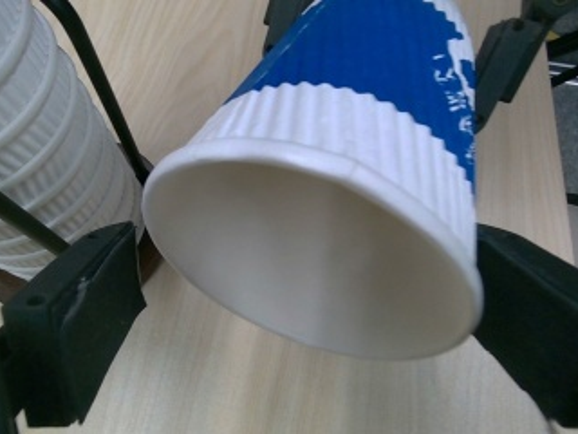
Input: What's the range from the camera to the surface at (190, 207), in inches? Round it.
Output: 4 inches
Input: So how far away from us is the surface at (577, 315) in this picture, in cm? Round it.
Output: 6 centimetres
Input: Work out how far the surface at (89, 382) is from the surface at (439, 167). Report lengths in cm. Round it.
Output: 8 centimetres
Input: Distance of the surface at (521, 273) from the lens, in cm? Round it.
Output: 7 centimetres
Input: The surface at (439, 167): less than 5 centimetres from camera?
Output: no
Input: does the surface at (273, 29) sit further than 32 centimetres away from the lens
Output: no
